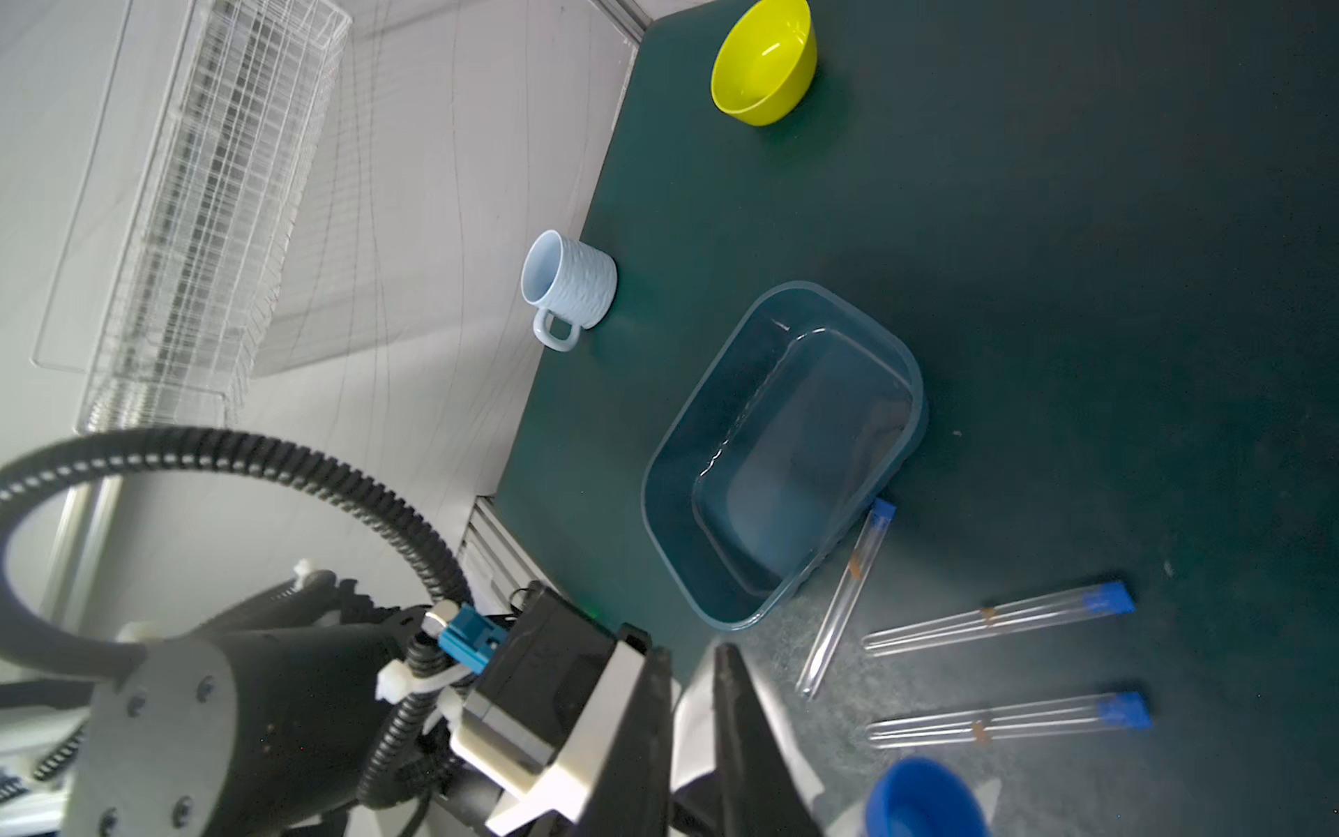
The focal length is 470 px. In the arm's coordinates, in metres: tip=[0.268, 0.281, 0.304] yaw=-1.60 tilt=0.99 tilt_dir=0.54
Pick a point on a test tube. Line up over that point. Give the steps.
Test tube: pixel (881, 513)
Where the gripper would land: (707, 680)
Offset right in the image ≈ -0.051 m (as if seen from straight overhead; perspective puts the point's pixel right of the landing spot)
Offset up in the image ≈ 0.061 m
Image right, in the arm's axes = (cos(yaw), sin(yaw)) = (cos(-1.60), sin(-1.60)) = (-0.029, -1.000)
Image up, in the arm's axes = (-sin(yaw), cos(yaw)) = (1.000, -0.029)
Move = offset right × image right + offset up × image up = -0.051 × (-0.029, -1.000) + 0.061 × (1.000, -0.029) = (0.062, 0.049) m
New position = tip + move = (0.268, 0.281) + (0.062, 0.049) = (0.330, 0.330) m
Length of the move = √(0.062² + 0.049²) = 0.079 m
Lined up to begin with (within 0.02 m)? 0.079 ≥ 0.02, so no
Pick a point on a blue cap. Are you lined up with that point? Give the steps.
Blue cap: pixel (1109, 600)
Where the gripper would land: (707, 680)
Offset right in the image ≈ 0.068 m
Offset up in the image ≈ 0.007 m
Image right, in the arm's axes = (cos(yaw), sin(yaw)) = (cos(-1.60), sin(-1.60)) = (-0.029, -1.000)
Image up, in the arm's axes = (-sin(yaw), cos(yaw)) = (1.000, -0.029)
Move = offset right × image right + offset up × image up = 0.068 × (-0.029, -1.000) + 0.007 × (1.000, -0.029) = (0.005, -0.068) m
New position = tip + move = (0.268, 0.281) + (0.005, -0.068) = (0.273, 0.213) m
Length of the move = √(0.005² + (-0.068)²) = 0.068 m
Lined up (within 0.02 m)? 0.068 ≥ 0.02, so no
